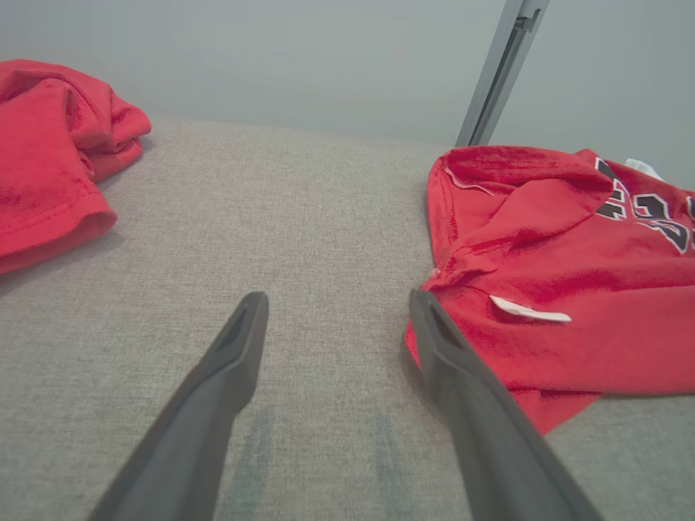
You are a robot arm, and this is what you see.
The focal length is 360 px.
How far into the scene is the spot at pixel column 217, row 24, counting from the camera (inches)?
21.5 in.
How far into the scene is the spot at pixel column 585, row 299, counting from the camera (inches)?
7.4 in.
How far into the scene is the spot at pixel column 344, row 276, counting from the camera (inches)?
7.8 in.
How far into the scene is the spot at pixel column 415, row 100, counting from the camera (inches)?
25.8 in.
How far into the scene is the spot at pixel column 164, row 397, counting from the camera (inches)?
5.4 in.
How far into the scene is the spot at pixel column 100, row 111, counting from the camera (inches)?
9.2 in.
